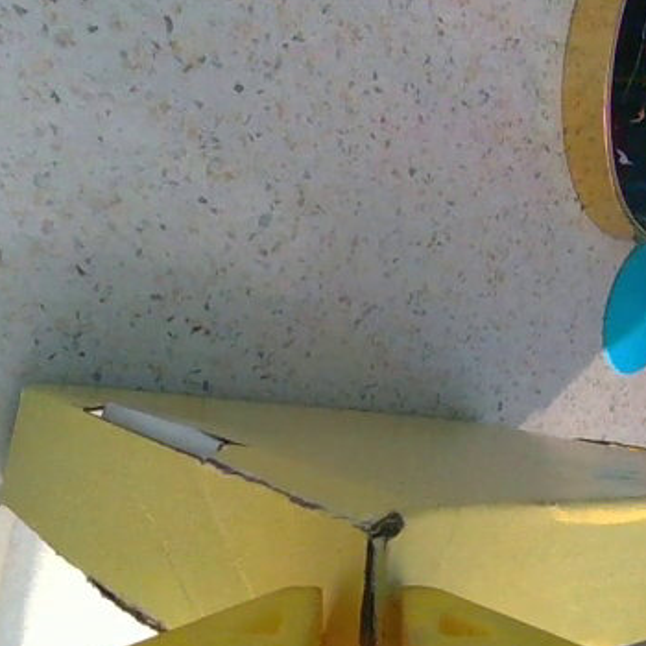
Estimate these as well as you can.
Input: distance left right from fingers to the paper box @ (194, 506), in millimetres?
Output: left 30
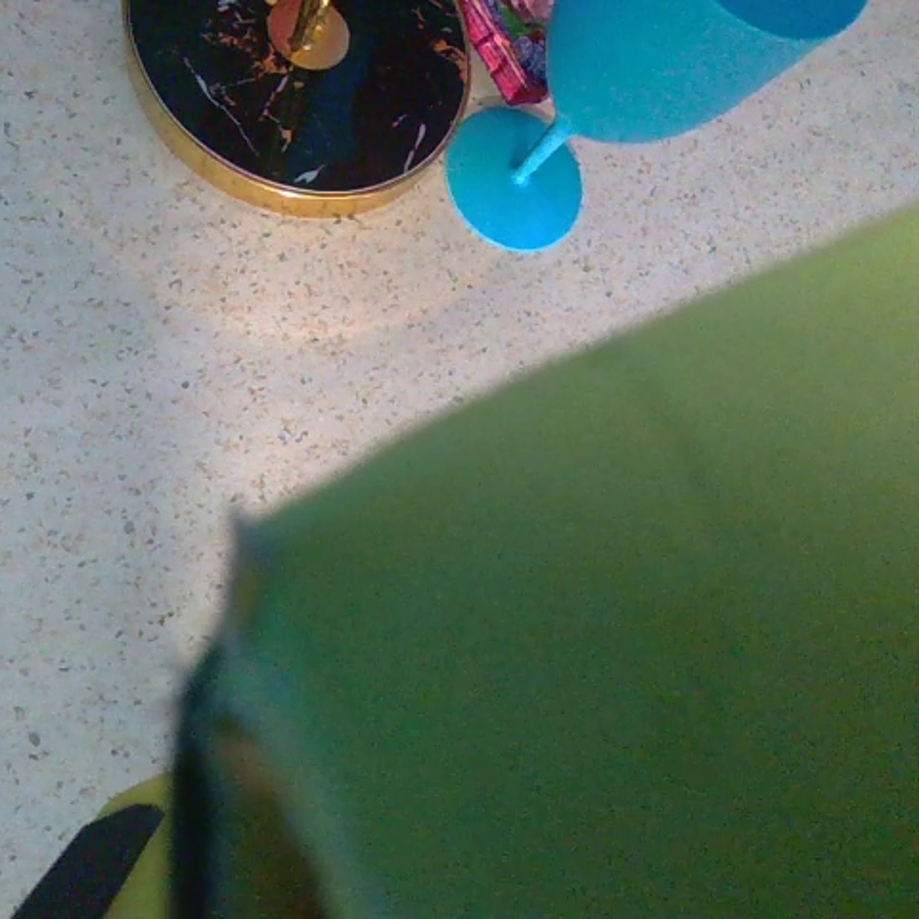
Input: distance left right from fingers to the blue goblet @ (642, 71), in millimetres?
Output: right 72
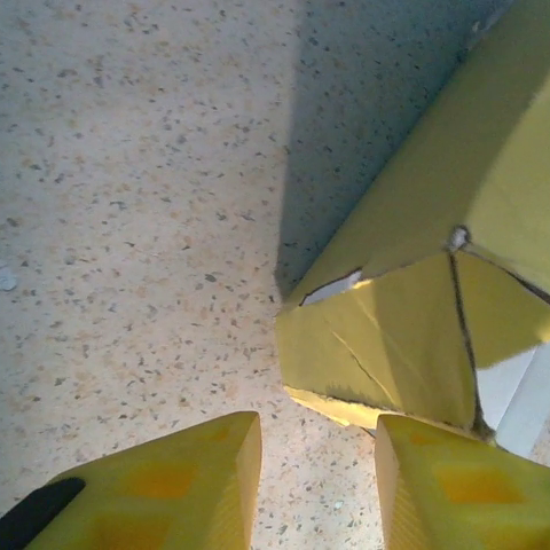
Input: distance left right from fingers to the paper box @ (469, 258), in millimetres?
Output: right 26
